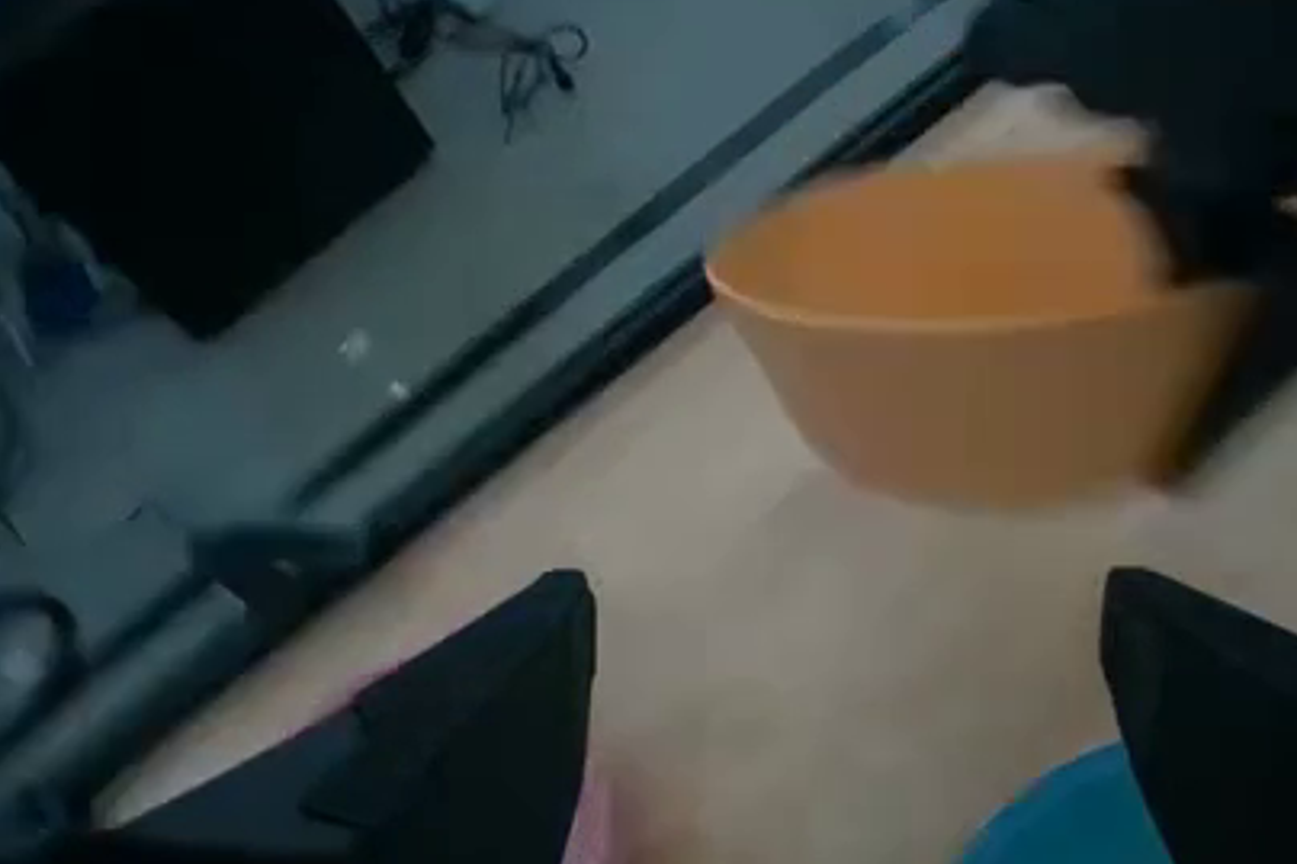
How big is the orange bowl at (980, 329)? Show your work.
Physical span ~ 11.8 cm
Edge pixels: (756, 355), (1246, 310)
Apparent span = sqrt((1246 - 756)**2 + (355 - 310)**2) = 492 px
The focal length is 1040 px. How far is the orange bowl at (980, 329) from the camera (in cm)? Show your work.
Distance from the camera = focal length * physical span / apparent span = 1040 * 11.8 / 492 = 24.9 cm
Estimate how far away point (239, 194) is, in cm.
193.9
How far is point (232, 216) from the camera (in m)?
1.95
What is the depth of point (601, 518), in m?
0.50
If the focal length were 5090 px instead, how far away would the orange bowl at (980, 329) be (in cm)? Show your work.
Distance from the camera = focal length * physical span / apparent span = 5090 * 11.8 / 492 = 122.1 cm
